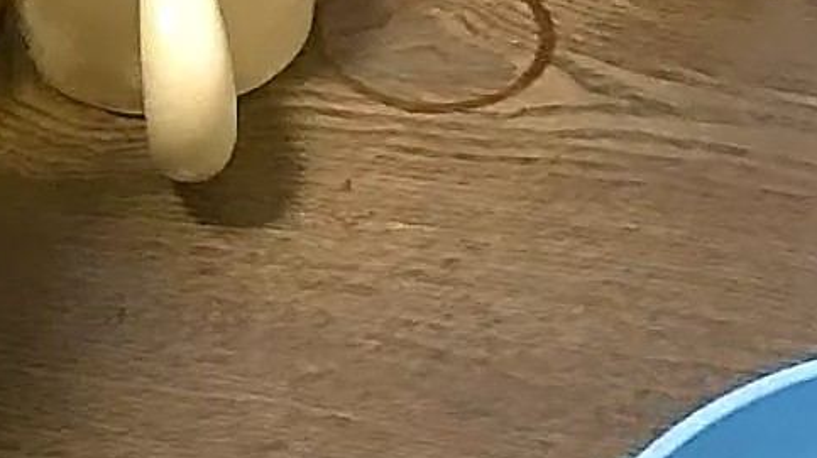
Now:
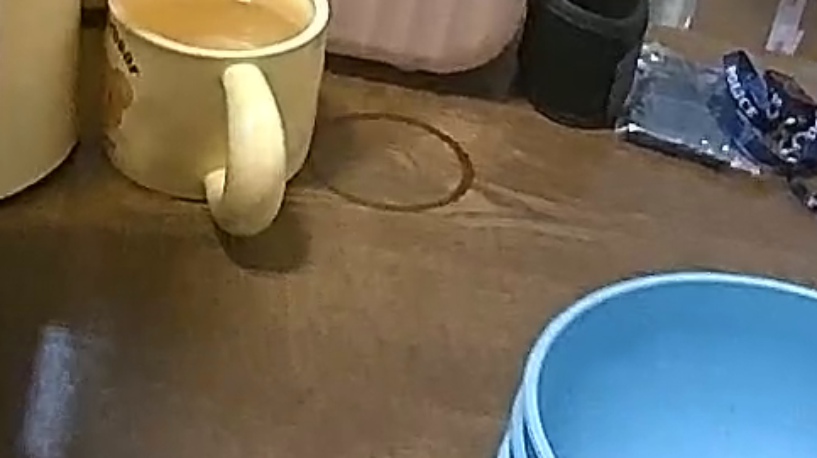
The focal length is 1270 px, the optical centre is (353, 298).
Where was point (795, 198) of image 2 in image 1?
out of view
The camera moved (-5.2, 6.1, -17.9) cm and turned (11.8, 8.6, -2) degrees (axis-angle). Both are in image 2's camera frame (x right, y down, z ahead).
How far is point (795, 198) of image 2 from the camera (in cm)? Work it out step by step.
Same point in image 1: out of view, so can't triangulate
Depth by eye ~ 61.9 cm
